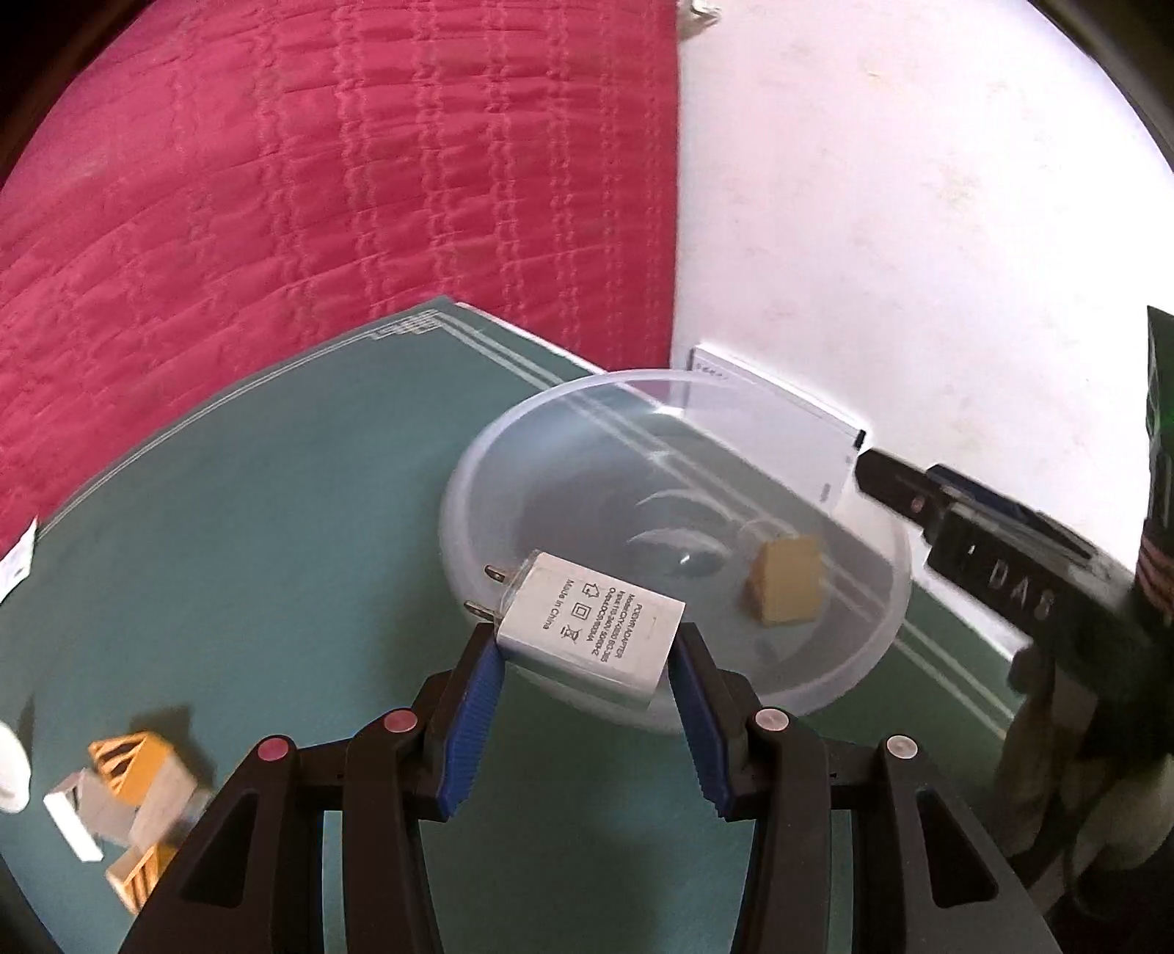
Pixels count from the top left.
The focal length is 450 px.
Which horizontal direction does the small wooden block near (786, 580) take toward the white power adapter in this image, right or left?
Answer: left
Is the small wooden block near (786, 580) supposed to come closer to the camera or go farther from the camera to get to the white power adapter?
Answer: closer
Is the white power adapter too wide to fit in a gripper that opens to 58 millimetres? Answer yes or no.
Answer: no
